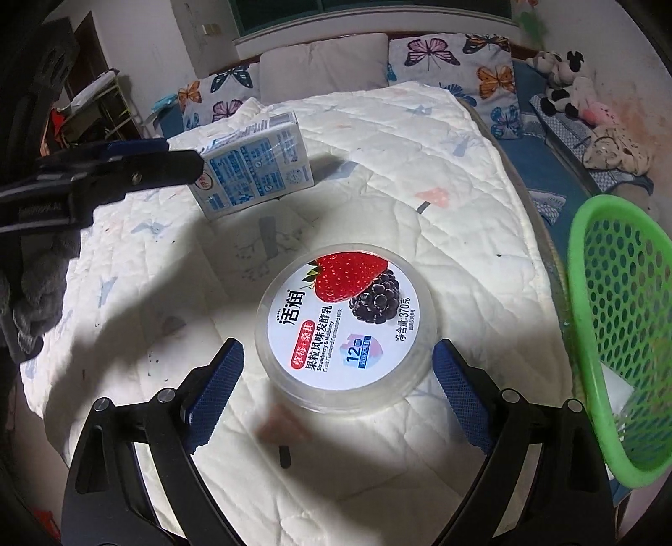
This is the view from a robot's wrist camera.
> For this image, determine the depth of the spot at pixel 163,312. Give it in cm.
Roughly 17 cm.
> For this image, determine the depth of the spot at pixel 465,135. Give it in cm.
Roughly 24 cm.
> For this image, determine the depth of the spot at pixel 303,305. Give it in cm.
Roughly 13 cm.
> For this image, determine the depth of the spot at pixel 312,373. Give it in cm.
Roughly 10 cm.
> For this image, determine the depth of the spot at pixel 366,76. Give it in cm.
Roughly 81 cm.
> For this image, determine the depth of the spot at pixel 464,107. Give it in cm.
Roughly 30 cm.
